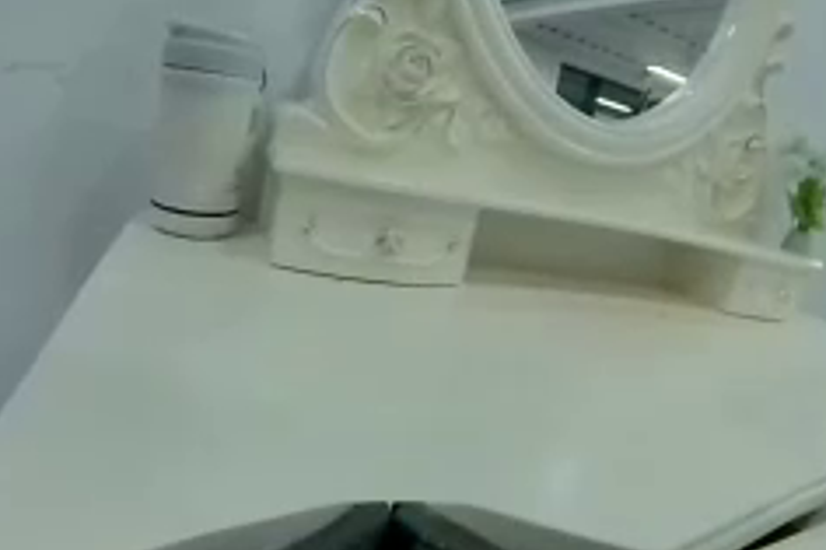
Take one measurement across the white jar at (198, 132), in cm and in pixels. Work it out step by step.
Real size ≈ 9.6 cm
Endpoints: (155, 129), (263, 138)
Size in the image = √((263 - 155)² + (138 - 129)²) = 108 px
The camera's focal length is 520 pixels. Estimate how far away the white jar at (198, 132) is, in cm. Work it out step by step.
Distance from the camera = focal length × real size / size in the image = 520 × 9.6 / 108 = 46.2 cm
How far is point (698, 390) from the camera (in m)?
0.347
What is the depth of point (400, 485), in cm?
20.3
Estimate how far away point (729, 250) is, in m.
0.546
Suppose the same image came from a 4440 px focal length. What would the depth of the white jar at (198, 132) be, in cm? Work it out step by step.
Distance from the camera = focal length × real size / size in the image = 4440 × 9.6 / 108 = 394.7 cm
